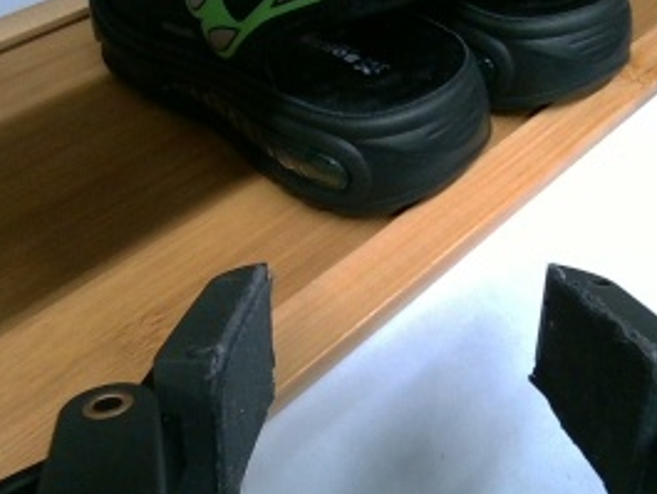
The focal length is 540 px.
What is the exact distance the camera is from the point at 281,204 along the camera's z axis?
17.4cm

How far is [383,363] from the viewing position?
14.2 cm

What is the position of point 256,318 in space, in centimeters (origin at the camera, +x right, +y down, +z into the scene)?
(-1.2, 1.2, 8.8)

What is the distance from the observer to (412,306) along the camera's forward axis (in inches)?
6.00

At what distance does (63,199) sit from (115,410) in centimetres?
13.7

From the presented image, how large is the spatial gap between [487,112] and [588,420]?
0.359 ft

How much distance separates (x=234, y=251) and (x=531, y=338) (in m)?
0.09

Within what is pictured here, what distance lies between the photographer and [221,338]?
0.07m

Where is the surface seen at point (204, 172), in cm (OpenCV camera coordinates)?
(-4.2, -2.5, 18.6)

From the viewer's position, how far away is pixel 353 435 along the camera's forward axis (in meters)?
0.13

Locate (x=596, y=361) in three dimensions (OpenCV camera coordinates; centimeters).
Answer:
(4.1, 1.7, 7.9)

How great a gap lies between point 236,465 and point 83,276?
106 mm

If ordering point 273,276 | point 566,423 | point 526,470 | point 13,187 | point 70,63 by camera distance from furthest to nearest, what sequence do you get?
point 70,63
point 13,187
point 273,276
point 526,470
point 566,423

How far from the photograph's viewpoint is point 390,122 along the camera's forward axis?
147 millimetres

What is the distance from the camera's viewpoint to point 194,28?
174 mm

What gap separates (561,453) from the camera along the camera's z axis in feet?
0.41

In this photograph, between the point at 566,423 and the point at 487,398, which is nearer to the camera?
the point at 566,423

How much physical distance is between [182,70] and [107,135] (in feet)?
0.13

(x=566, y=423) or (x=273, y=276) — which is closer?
(x=566, y=423)

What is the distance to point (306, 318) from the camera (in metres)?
0.14

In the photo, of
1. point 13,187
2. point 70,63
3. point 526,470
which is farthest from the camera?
point 70,63

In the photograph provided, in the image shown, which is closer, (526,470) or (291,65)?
(526,470)

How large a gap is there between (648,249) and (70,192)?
0.19 metres
